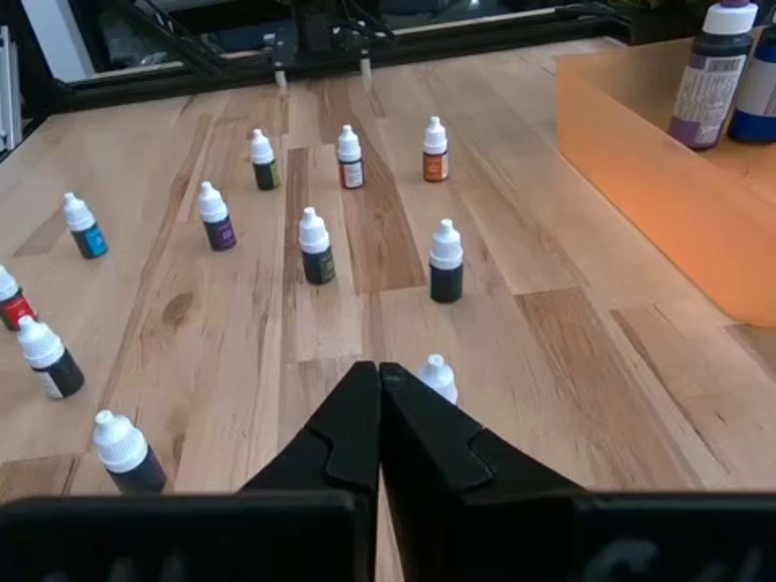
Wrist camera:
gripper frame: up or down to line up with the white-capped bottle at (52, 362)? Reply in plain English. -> In the gripper's own frame, pointing straight at the white-capped bottle at (52, 362) requires the gripper to move down.
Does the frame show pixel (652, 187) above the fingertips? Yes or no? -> Yes.
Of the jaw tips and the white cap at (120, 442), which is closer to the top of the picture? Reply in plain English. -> The jaw tips are nearer the top of the picture than the white cap at (120, 442).
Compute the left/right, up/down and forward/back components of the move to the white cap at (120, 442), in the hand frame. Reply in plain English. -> My fingers reach the white cap at (120, 442) once I move 8.9 cm to the left, 6.9 cm down and 7.3 cm forward.
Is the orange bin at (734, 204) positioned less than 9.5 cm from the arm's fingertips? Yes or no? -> no
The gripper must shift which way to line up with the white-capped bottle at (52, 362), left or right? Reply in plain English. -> Relative to the end effector, the white-capped bottle at (52, 362) falls on the left.
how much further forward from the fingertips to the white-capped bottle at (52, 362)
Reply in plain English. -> Projected onto the approach axis, the distance from the fingertips to the white-capped bottle at (52, 362) comes to 13.8 cm.
